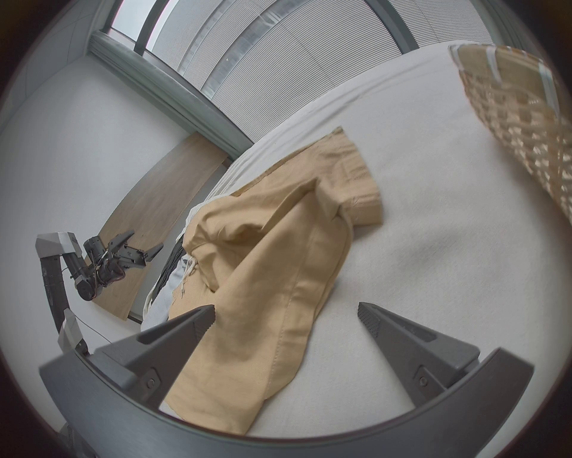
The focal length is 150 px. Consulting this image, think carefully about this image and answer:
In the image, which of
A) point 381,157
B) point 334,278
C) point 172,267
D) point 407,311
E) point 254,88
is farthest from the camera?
point 254,88

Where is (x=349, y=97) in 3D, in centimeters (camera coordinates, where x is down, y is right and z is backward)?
(-36.4, 17.6, -32.8)

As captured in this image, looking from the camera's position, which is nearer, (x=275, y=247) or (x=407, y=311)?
(x=407, y=311)

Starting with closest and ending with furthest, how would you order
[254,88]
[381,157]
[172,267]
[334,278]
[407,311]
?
1. [407,311]
2. [334,278]
3. [381,157]
4. [172,267]
5. [254,88]

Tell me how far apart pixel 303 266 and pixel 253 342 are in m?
0.063

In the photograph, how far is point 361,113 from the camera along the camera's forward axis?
225 mm

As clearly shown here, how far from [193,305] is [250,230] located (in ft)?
0.776

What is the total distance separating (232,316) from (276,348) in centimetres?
3.5

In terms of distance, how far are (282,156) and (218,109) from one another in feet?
4.050

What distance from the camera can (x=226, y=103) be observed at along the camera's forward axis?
1016 mm

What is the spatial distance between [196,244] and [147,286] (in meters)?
0.916

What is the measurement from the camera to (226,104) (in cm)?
102.0

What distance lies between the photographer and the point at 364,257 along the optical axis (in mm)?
97

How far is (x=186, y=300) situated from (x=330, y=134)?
1.475 ft

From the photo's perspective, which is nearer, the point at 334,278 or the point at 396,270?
the point at 396,270

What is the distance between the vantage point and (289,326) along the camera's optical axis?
91 millimetres

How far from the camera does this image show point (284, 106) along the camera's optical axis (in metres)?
0.962

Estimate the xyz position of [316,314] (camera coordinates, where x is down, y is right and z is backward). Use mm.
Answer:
(58, 21, -96)

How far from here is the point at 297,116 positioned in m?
0.682

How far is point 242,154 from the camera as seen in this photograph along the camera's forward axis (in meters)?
1.229

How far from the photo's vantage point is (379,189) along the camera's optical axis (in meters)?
0.117

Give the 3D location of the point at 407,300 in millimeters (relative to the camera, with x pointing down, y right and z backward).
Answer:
(37, 64, -63)

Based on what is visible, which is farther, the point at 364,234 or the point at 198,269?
the point at 198,269
